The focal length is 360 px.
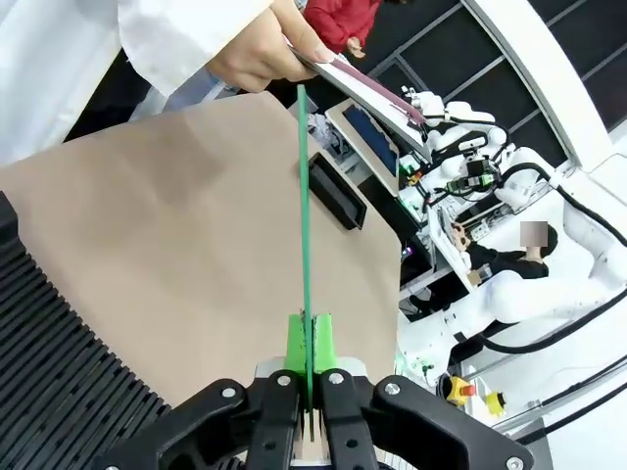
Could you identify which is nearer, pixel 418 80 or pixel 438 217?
pixel 438 217

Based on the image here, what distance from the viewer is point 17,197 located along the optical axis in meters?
0.25

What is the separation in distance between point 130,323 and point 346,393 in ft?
0.86

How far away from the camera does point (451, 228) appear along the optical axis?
245.1 cm

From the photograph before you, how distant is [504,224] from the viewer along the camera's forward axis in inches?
180.49

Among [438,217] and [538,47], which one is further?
[538,47]

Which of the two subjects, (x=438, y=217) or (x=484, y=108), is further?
(x=484, y=108)

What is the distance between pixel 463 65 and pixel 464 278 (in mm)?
3315

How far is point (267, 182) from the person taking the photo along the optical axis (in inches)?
25.11

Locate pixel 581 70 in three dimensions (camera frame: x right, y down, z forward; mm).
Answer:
(3631, -2291, 3398)

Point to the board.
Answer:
(305, 225)

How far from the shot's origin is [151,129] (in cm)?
46.6

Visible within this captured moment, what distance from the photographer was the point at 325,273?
61.3 cm

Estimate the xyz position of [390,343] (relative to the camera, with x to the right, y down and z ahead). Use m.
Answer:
(0.147, 0.196, 0.646)

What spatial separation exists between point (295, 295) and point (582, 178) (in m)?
5.05

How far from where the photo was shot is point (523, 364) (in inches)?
106.84

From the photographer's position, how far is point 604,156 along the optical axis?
3.59 meters

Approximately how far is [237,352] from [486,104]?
4.79 m
